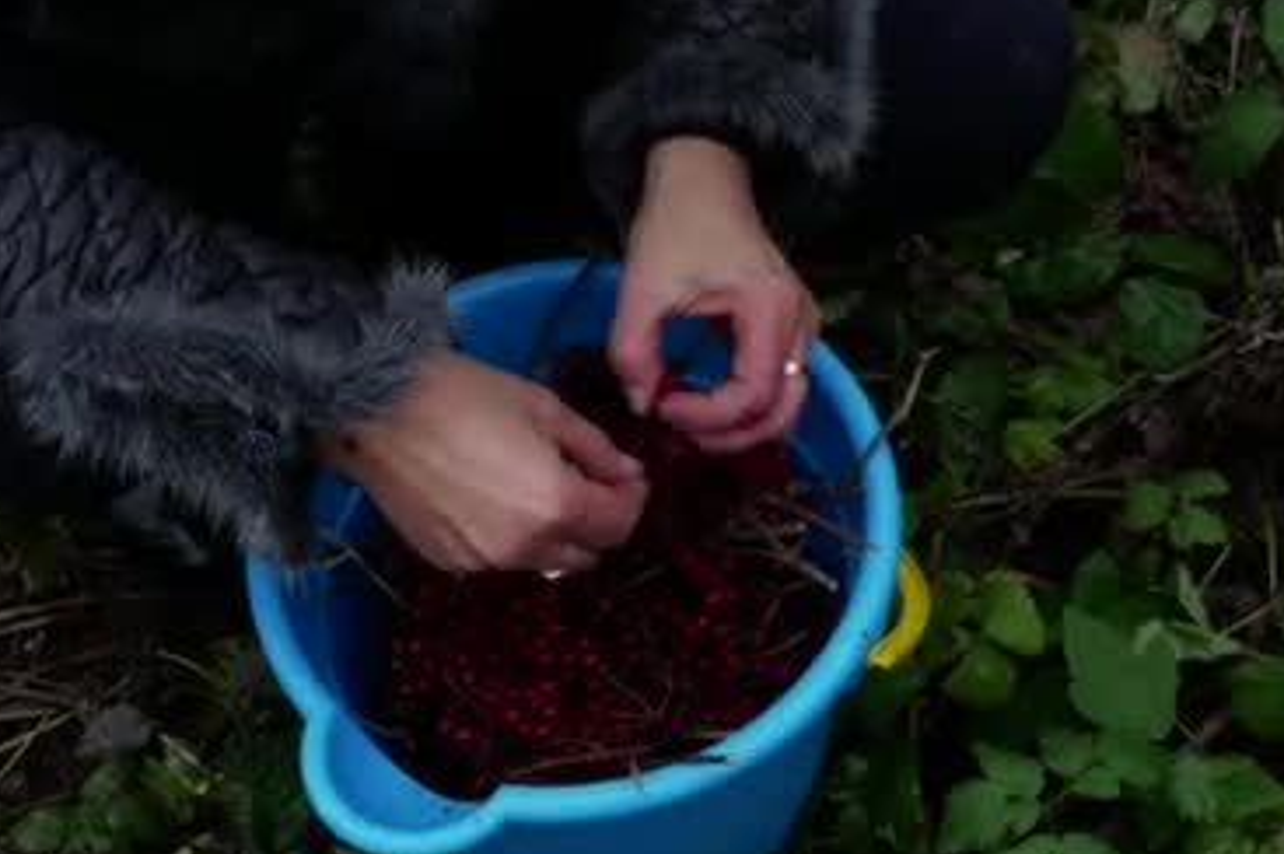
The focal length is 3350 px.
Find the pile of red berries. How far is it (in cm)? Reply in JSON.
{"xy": [600, 631], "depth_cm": 153.9}
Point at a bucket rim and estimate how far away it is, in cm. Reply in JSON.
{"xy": [659, 778], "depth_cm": 144.3}
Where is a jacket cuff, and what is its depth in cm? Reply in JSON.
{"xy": [225, 393], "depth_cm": 140.4}
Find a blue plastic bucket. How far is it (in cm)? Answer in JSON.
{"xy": [614, 817], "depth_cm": 145.0}
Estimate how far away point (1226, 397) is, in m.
1.784
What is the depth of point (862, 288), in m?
1.908
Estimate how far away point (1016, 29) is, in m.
1.813
